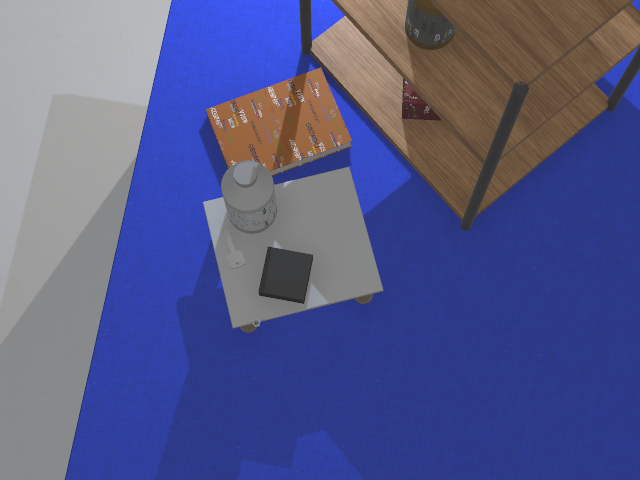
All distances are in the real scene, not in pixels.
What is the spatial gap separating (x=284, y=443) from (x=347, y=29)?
2.073 ft

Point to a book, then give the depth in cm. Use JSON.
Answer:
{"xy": [281, 124], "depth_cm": 176.6}

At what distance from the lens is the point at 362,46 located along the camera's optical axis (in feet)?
5.939

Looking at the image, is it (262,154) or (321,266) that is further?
(262,154)

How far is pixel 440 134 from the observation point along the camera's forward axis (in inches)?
69.72

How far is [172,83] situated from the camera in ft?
5.946

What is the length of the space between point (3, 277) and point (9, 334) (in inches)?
5.24

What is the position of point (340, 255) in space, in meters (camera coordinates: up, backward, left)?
(-0.022, -1.652, -0.028)

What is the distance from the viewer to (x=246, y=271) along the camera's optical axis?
1.646 metres

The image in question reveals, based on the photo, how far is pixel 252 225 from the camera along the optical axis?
5.320ft

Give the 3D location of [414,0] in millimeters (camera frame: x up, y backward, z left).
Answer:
(290, -1441, -114)

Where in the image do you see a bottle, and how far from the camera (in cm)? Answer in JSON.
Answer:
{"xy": [249, 196], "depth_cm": 154.1}

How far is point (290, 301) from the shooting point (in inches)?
64.35

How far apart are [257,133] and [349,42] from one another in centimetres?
20.4

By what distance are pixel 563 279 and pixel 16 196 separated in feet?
4.835

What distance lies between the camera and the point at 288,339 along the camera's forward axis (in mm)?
1704

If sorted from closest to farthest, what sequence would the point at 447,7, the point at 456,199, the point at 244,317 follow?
the point at 447,7
the point at 244,317
the point at 456,199

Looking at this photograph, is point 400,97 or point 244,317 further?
point 400,97

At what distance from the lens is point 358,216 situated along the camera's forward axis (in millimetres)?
1667
